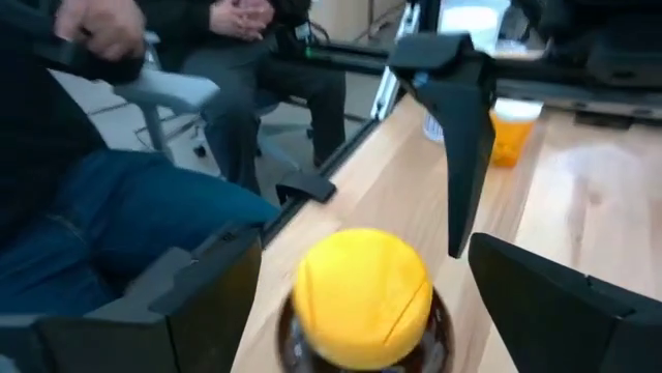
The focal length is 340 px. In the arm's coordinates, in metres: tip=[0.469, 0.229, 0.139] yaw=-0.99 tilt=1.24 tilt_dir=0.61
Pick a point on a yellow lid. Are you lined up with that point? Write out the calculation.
Yellow lid: at (362, 293)
Spot straight below the gripper: (365, 261)
Offset right in the picture ≈ -0.002 m
Offset up in the picture ≈ -0.012 m
Picture right, in the arm's axes = (cos(yaw), sin(yaw)) = (cos(-0.99), sin(-0.99)) = (0.549, -0.836)
Picture up, in the arm's axes = (-sin(yaw), cos(yaw)) = (0.836, 0.549)
Move = offset right · picture right + offset up · picture up = -0.002 · (0.549, -0.836) + (-0.012) · (0.836, 0.549) = (-0.011, -0.005) m
Target = tip + move = (0.469, 0.229) + (-0.011, -0.005) = (0.458, 0.224) m
Length of the move = √((-0.011)² + (-0.005)²) = 0.012 m
Lined up (within 0.02 m)? 0.012 < 0.02, so yes
